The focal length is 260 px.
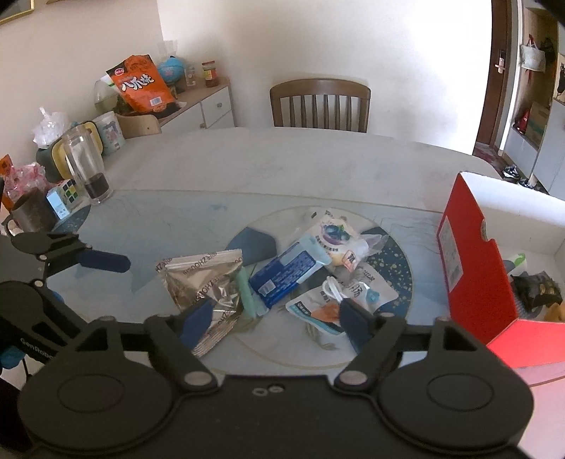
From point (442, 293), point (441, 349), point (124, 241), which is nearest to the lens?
point (441, 349)

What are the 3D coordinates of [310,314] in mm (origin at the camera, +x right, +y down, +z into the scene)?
(33, 69, 252)

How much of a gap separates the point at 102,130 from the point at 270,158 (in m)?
0.52

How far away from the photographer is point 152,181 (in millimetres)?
486

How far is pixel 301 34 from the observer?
0.84 meters

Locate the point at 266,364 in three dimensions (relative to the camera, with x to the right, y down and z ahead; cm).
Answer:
(-1.0, 11.3, 22.8)

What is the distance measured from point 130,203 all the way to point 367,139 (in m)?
0.51

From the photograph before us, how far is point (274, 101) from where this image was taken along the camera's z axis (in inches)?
38.41

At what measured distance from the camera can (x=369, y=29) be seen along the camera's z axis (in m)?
0.75

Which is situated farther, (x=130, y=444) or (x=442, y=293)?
(x=442, y=293)

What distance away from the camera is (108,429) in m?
0.03

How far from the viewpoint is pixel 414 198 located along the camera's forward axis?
0.38 metres

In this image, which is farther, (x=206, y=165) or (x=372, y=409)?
(x=206, y=165)

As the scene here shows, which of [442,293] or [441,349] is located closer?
[441,349]

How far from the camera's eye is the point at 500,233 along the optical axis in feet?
0.91

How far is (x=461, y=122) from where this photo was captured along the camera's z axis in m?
0.91

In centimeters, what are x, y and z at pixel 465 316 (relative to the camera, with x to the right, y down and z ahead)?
(18.6, 7.2, 20.5)

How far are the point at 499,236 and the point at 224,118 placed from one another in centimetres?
112.6

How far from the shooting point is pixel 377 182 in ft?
1.37

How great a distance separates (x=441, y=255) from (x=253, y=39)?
1.12m

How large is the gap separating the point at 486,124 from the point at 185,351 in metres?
3.08

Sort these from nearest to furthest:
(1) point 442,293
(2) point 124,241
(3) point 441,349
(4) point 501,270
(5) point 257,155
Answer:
(3) point 441,349 < (4) point 501,270 < (1) point 442,293 < (2) point 124,241 < (5) point 257,155

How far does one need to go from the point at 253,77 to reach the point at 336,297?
113.8 centimetres
